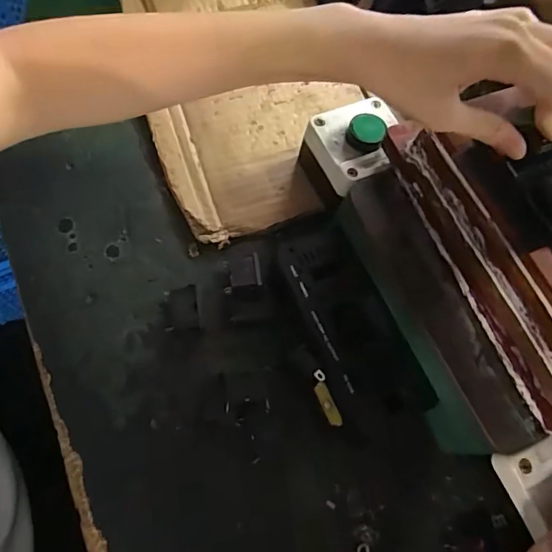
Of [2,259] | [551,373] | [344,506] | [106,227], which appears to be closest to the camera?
[551,373]

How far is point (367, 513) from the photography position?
1.081 ft

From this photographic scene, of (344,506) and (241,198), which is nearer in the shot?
(344,506)

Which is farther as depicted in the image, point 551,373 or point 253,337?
point 253,337

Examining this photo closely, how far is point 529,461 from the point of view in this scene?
11.72 inches

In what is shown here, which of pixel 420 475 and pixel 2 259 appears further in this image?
pixel 2 259

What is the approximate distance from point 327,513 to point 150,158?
30.3 cm

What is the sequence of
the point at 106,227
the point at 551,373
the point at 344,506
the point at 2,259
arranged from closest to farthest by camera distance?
the point at 551,373
the point at 344,506
the point at 106,227
the point at 2,259

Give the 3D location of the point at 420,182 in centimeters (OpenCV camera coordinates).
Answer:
(9.6, -6.5, 32.6)

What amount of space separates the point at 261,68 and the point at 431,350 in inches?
8.32

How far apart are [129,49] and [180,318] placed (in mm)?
184

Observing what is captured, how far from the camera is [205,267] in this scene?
371 mm

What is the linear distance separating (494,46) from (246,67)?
0.133 metres

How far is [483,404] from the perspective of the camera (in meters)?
0.303

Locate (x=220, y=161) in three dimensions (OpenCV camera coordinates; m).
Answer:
(-0.050, -0.100, 0.398)

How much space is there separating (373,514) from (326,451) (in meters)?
0.049

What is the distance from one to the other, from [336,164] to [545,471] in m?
0.236

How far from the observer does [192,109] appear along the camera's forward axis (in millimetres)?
409

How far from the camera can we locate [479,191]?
11.76 inches

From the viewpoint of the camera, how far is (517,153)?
11.17 inches

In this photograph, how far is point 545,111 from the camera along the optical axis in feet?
0.869

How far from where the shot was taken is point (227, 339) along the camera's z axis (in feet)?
1.136

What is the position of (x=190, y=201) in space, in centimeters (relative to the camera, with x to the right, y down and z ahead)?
(-7.1, -6.3, 37.8)
